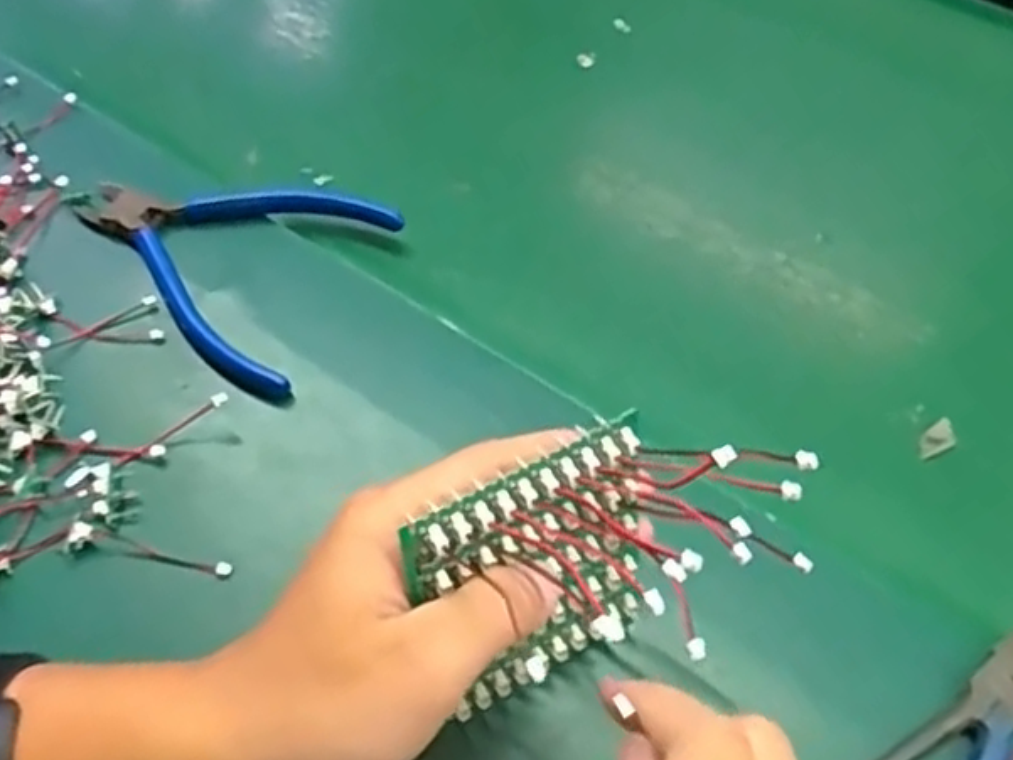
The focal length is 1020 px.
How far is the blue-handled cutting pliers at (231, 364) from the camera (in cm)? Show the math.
Edge pixels: (78, 218), (402, 218)
True size across the line of sight ≈ 14.3 cm
Size in pixels = 402 − 78 = 324 px
Depth = focal length × true size ÷ size in pixels = 1020 × 14.3 ÷ 324 = 45.0 cm
